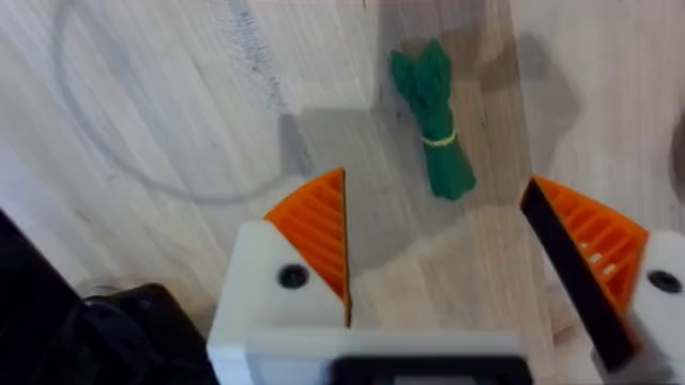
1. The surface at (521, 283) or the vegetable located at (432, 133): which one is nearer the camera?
Closer: the vegetable located at (432, 133)
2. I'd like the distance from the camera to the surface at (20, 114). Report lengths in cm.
It's about 25 centimetres away.
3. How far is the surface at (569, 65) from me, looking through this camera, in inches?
9 inches.
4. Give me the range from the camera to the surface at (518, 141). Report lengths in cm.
Somewhere near 26 centimetres.
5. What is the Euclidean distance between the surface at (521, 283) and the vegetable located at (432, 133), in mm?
That's roughly 144 millimetres.
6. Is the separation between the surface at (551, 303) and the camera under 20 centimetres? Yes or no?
No.
